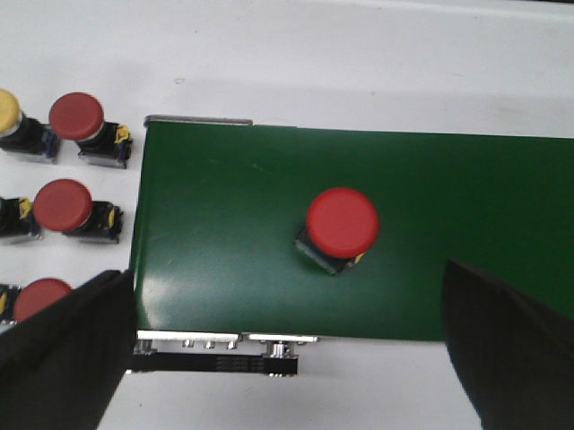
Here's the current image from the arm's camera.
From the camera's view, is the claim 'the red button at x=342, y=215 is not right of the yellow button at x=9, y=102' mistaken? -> Yes.
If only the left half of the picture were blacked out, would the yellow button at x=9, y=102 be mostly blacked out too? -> Yes.
